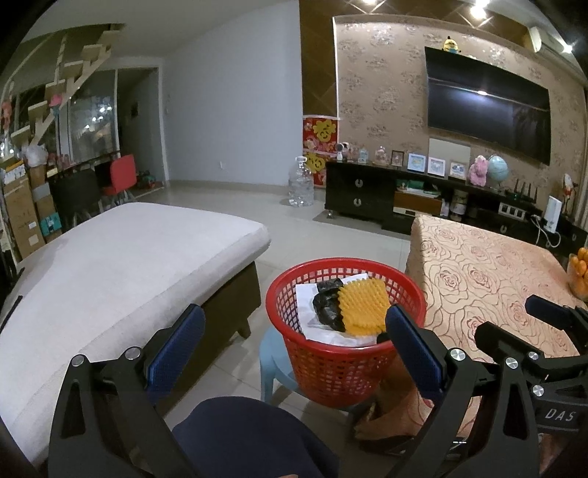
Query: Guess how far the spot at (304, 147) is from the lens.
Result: 2009 millimeters
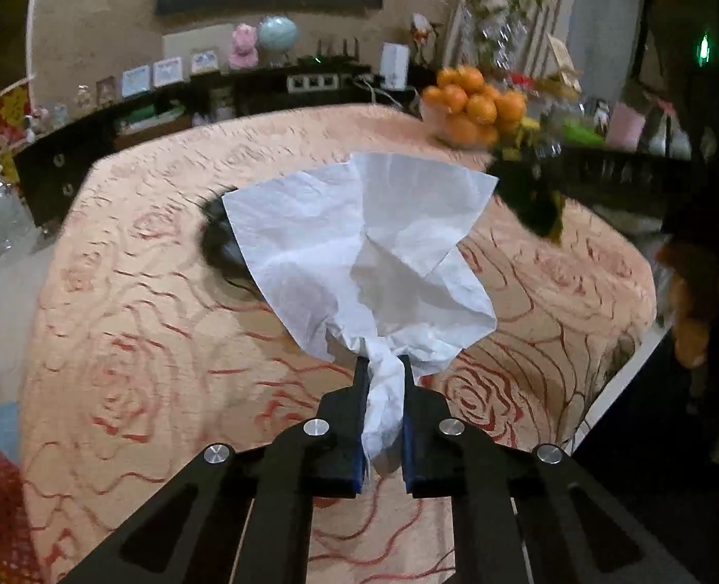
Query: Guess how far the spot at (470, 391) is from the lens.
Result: 168 millimeters
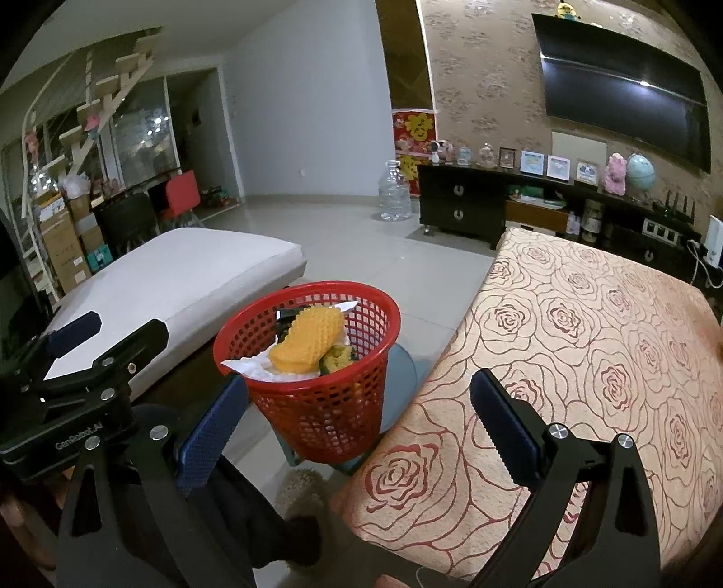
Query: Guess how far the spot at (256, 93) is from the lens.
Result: 2358 millimeters
